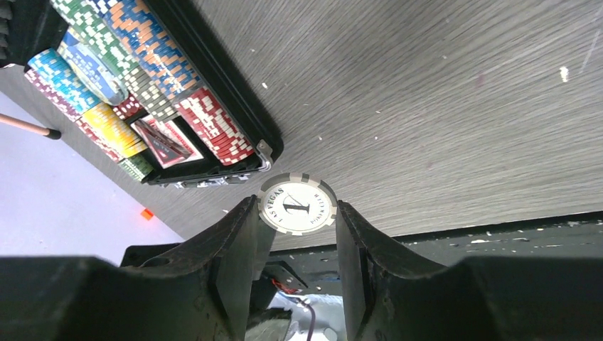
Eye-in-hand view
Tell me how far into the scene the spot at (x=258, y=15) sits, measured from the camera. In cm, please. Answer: 20.4cm
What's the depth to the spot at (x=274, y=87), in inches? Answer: 9.5in
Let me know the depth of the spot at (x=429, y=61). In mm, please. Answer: 172mm
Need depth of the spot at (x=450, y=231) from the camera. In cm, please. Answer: 26.4cm
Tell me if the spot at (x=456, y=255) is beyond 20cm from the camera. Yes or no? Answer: yes
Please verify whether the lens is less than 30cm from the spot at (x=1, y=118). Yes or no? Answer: no
